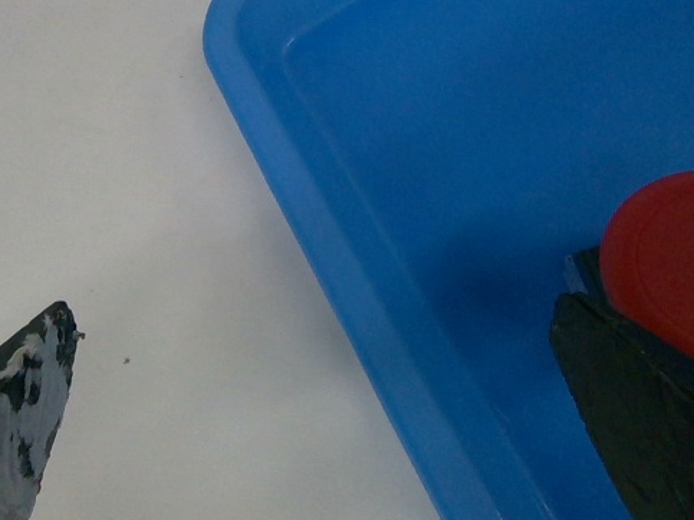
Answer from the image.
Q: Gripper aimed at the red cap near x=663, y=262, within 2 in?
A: no
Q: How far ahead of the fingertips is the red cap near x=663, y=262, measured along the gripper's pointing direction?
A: That'd be 0.011 m.
